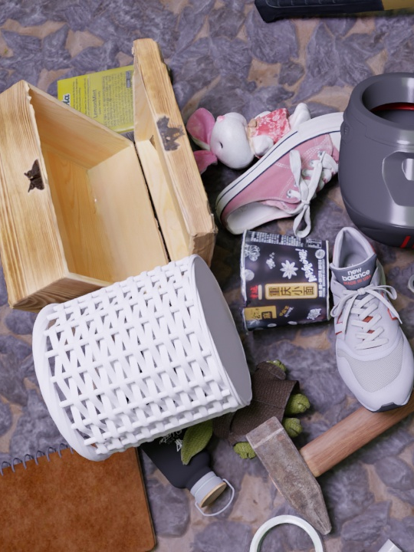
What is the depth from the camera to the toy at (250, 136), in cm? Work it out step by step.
Edge pixels: (186, 130), (311, 117)
Physical size across the view ≈ 17.7 cm
Size in pixels = √((311 - 186)² + (130 - 117)²) = 126 px
Focal length ≈ 700 px
Depth = focal length · physical size / size in pixels = 700 · 17.7 / 126 = 98.3 cm
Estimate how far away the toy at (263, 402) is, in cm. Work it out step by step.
Edge pixels: (177, 442), (297, 382)
Physical size across the view ≈ 17.0 cm
Size in pixels = √((297 - 177)² + (442 - 382)²) = 134 px
Depth = focal length · physical size / size in pixels = 700 · 17.0 / 134 = 88.8 cm
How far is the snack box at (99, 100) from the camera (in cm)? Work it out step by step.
Edge pixels: (57, 98), (133, 98)
Physical size across the view ≈ 11.7 cm
Size in pixels = 133 - 57 = 76 px
Depth = focal length · physical size / size in pixels = 700 · 11.7 / 76 = 107.8 cm
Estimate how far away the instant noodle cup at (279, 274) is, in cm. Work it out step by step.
Edge pixels: (251, 230), (251, 330)
Physical size across the view ≈ 13.0 cm
Size in pixels = 330 - 230 = 100 px
Depth = focal length · physical size / size in pixels = 700 · 13.0 / 100 = 91.0 cm
